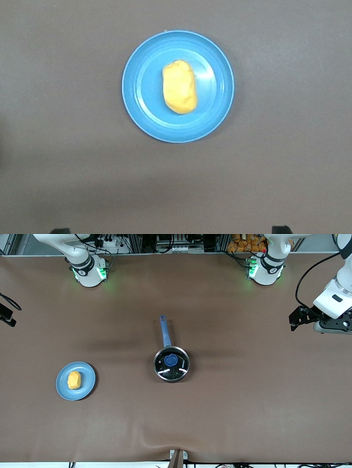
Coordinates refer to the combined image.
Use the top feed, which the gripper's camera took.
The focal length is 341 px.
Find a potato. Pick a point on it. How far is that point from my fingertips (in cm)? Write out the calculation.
Where the fingertips would meet: at (172, 232), depth ≈ 16.4 cm
Potato: at (180, 87), depth ≈ 57.4 cm
Forward = object depth - fingertip depth = 57.4 - 16.4 = 41.0 cm
Right of the fingertips ≈ -1.3 cm
Down from the fingertips ≈ -9.7 cm
Total distance = √(forward² + right² + down²) = √(41.0² + (-1.3)² + (-9.7)²) = 42.2 cm
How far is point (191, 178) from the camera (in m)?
0.62
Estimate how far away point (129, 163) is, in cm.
62.6
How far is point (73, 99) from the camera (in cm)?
62.7
